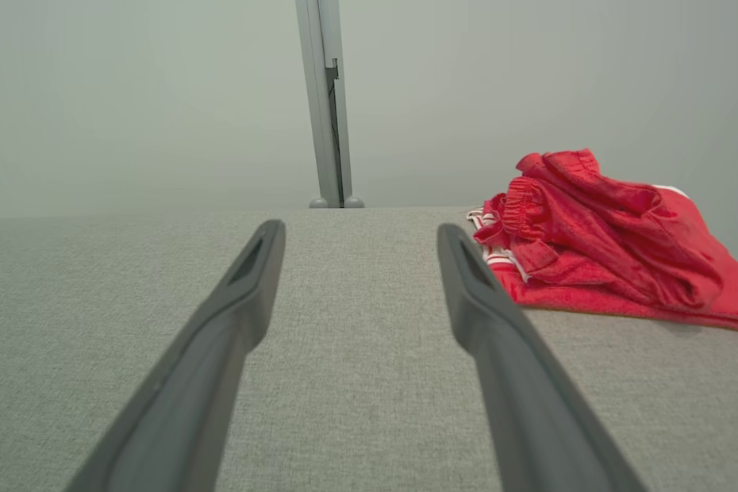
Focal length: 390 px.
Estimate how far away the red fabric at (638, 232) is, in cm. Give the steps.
Physical size ≈ 9.3 cm
Opposite edges: (628, 315), (645, 184)
Size in pixels = √((645 − 628)² + (315 − 184)²) = 132 px
Depth = focal length × physical size ÷ size in pixels = 390 × 9.3 ÷ 132 = 27.5 cm
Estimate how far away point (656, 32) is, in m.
0.588
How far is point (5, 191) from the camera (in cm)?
85.0
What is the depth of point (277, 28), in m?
0.640
